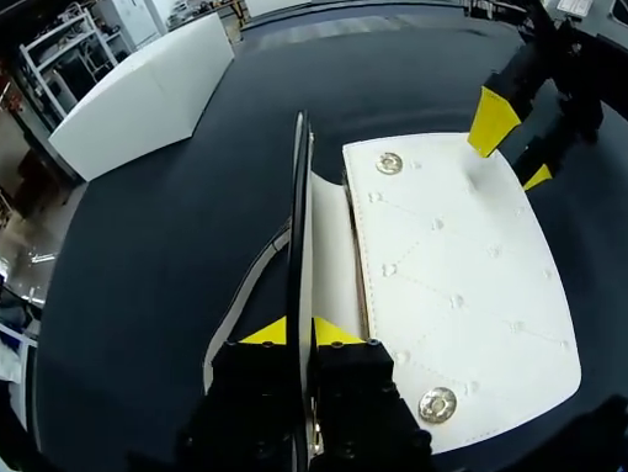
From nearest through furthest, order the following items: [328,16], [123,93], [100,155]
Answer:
1. [123,93]
2. [100,155]
3. [328,16]

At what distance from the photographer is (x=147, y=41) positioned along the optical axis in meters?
2.655

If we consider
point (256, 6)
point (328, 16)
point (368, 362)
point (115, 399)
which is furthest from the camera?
point (256, 6)

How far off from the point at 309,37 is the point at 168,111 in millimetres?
448

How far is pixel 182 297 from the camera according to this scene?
0.719ft

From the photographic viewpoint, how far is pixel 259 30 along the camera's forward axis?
806 mm

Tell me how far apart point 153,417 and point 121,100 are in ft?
1.390

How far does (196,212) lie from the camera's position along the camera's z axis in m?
0.273

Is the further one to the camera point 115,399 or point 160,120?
point 160,120

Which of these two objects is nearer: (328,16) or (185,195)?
(185,195)

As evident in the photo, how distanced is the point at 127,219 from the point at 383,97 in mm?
399

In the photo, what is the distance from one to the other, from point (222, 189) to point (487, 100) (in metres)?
0.271

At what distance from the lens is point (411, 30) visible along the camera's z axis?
1.591 ft

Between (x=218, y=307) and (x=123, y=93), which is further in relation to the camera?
(x=123, y=93)

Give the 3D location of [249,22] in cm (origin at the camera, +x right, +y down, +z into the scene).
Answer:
(-28.3, -97.2, 86.8)

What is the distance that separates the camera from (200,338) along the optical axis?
7.71 inches

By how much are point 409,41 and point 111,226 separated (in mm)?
683

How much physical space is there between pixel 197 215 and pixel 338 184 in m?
0.157

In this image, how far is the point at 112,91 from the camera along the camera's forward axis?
264 mm

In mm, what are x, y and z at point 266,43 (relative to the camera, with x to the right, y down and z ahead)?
(-127, -538, 577)

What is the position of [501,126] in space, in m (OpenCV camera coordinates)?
(0.122, -0.068, 0.124)

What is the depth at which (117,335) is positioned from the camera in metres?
0.208

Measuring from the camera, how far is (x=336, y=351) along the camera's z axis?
0.087m
